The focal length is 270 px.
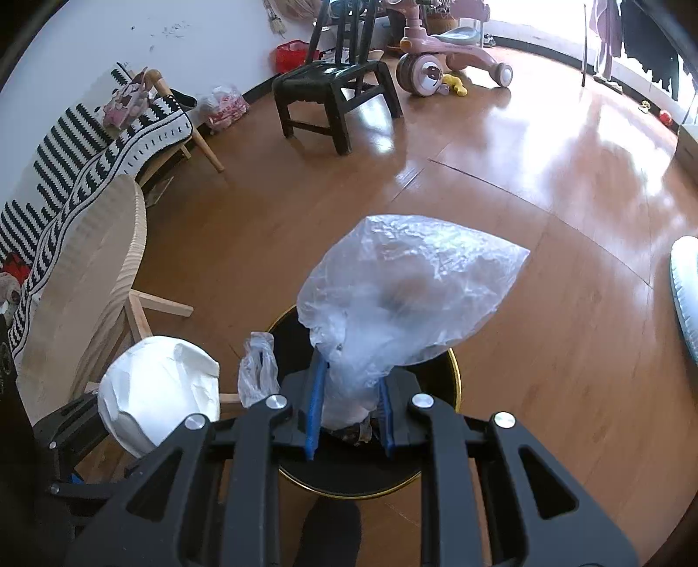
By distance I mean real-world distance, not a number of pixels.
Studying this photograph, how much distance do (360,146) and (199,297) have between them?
29.81 inches

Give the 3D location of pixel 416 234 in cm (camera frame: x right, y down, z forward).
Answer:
(2.5, -1.9, 9.8)

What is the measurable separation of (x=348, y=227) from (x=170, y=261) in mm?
724

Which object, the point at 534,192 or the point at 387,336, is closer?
the point at 387,336

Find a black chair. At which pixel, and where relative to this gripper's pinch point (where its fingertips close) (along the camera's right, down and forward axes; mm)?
[336,87], offset (-45, -664, 552)

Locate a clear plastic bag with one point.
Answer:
(406, 301)

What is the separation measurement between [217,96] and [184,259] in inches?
48.48

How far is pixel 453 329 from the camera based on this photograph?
96mm

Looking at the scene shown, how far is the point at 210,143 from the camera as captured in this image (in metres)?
1.362

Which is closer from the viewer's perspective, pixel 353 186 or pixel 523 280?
pixel 523 280

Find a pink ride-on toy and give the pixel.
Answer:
(449, 48)

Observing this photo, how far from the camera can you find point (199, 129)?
1412mm

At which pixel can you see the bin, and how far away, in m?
(454, 384), 0.242 m

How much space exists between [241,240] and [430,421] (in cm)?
84.4

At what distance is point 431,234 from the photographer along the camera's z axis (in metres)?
0.098

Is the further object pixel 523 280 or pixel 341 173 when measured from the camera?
pixel 341 173

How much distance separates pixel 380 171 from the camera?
31.04 inches

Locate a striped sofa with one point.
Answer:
(74, 148)

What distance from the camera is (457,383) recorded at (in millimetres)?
241

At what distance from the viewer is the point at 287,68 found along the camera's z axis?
57.56 inches

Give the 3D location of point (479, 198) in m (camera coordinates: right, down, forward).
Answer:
(0.355, -0.239, 0.650)

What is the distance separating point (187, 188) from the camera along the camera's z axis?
1130 mm
